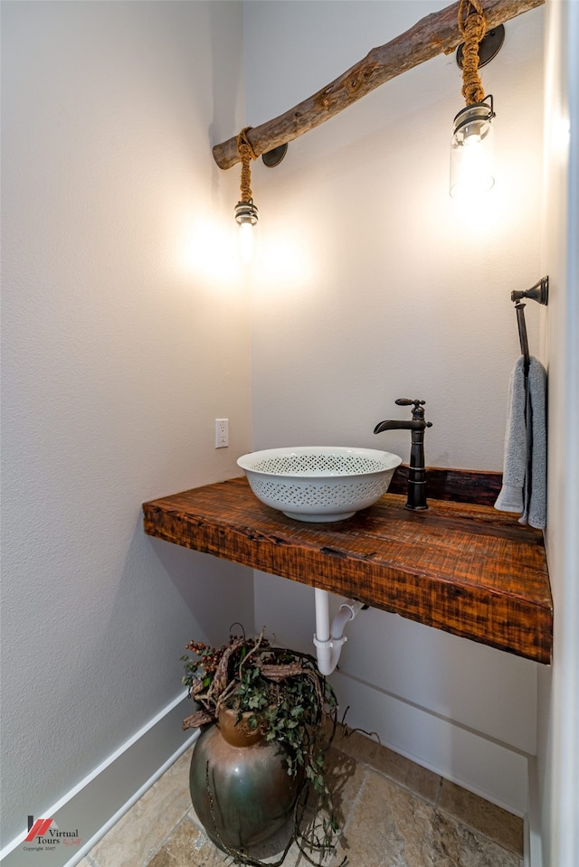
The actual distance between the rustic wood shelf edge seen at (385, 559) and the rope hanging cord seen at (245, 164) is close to 132cm.
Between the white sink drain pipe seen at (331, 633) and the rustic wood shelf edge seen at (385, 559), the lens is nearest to the rustic wood shelf edge.
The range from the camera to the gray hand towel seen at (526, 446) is 91cm.
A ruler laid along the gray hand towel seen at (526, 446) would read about 35cm.
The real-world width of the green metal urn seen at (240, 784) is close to 36cm.
